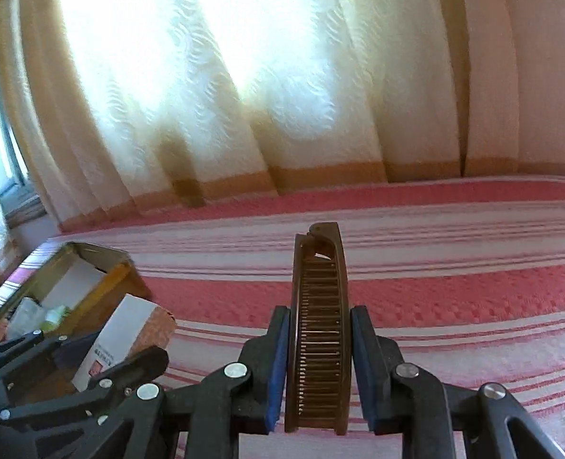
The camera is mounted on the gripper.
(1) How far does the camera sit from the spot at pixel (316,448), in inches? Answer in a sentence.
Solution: The camera sees the spot at pixel (316,448) at a depth of 4.8 in.
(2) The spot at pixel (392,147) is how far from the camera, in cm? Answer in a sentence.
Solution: The spot at pixel (392,147) lies at roughly 34.2 cm from the camera.
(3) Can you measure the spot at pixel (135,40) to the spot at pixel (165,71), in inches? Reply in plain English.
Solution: Straight-line distance, the spot at pixel (135,40) to the spot at pixel (165,71): 3.1 in.
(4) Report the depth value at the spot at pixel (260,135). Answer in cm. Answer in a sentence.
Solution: The camera sees the spot at pixel (260,135) at a depth of 37.3 cm.
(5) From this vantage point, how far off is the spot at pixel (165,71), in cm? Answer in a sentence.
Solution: In this image, the depth of the spot at pixel (165,71) is roughly 32.9 cm.
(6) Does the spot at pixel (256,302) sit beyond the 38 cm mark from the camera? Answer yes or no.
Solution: No.
